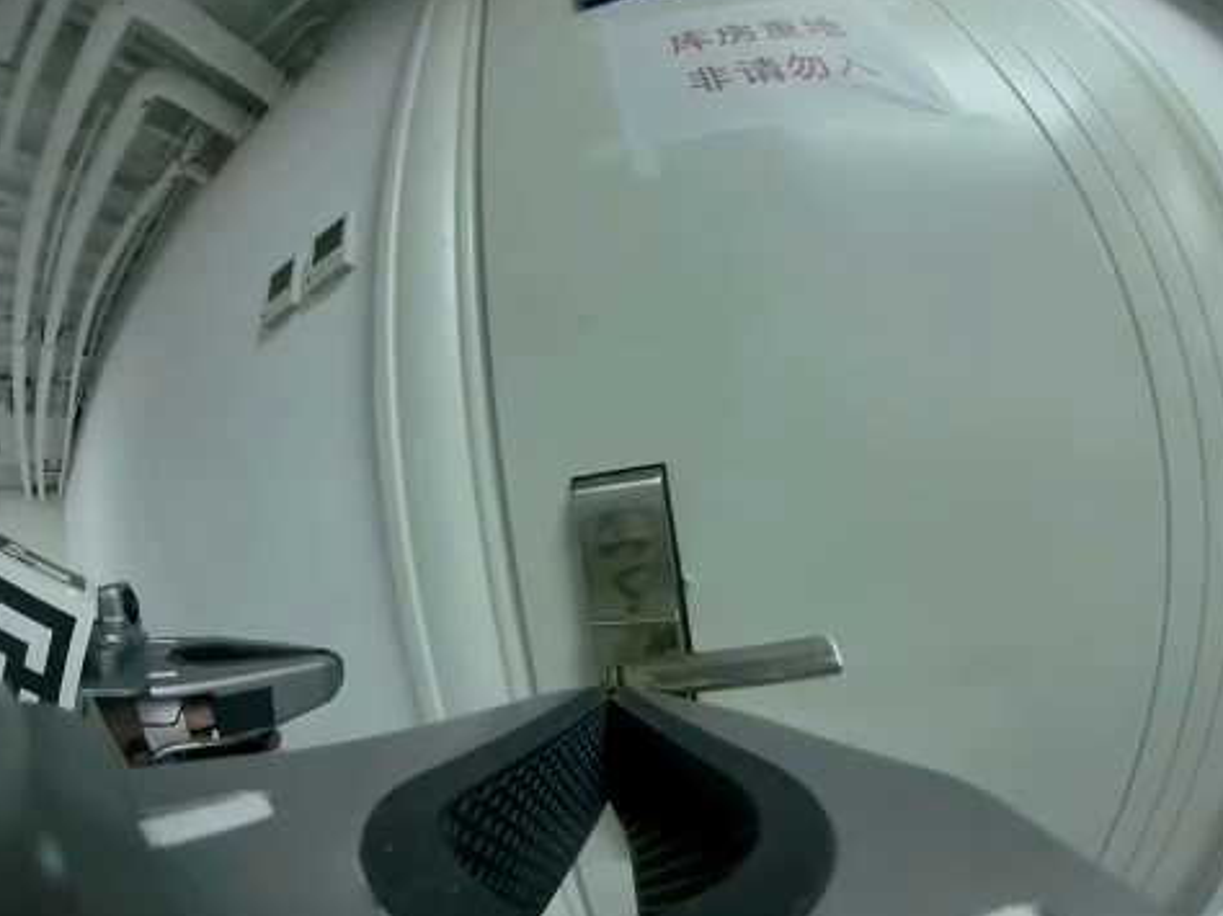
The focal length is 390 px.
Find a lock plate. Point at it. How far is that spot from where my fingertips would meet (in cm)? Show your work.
Where the fingertips would meet: at (594, 694), depth ≈ 10.7 cm
Lock plate: at (625, 566), depth ≈ 25.4 cm
Forward = object depth - fingertip depth = 25.4 - 10.7 = 14.7 cm
Right of the fingertips ≈ 1.2 cm
Down from the fingertips ≈ -1.7 cm
Straight-line distance = √(forward² + right² + down²) = √(14.7² + 1.2² + (-1.7)²) = 14.8 cm
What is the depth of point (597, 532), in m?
0.260
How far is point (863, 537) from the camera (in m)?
0.221
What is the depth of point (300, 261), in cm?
36.1
